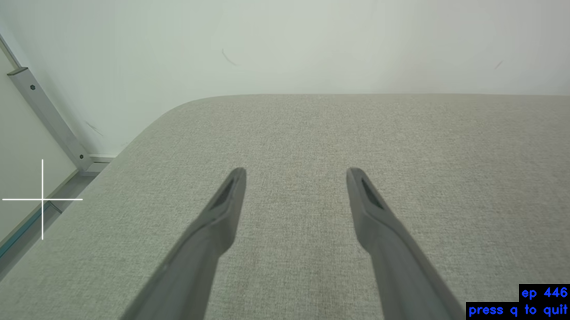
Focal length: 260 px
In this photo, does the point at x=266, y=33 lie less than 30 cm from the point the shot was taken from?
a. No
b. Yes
a.
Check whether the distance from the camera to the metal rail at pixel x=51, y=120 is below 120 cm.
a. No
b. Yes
b.
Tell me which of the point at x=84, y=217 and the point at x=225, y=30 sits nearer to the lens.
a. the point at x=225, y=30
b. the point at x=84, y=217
b.
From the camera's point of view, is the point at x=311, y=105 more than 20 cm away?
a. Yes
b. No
a.
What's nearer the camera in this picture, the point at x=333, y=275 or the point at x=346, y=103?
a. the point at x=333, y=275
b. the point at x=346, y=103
a.
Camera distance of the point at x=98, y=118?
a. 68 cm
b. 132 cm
a.
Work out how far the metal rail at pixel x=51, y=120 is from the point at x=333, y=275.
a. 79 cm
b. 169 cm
a.
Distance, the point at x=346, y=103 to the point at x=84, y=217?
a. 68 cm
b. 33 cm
b.
